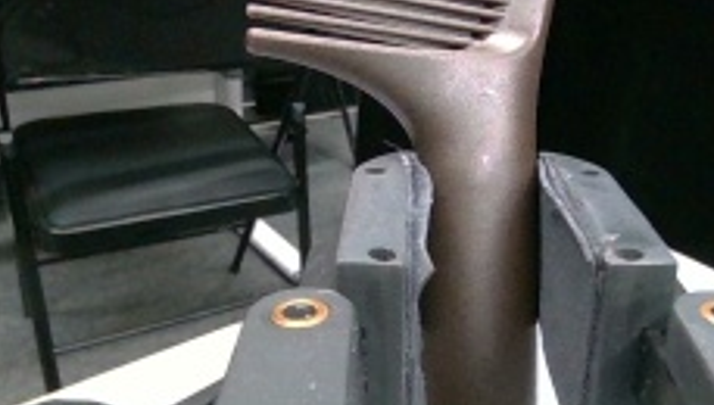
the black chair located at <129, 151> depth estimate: 43.9 inches
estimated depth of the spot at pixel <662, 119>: 47.6 inches
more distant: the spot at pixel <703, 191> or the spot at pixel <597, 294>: the spot at pixel <703, 191>
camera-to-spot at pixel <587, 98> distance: 54.0 inches
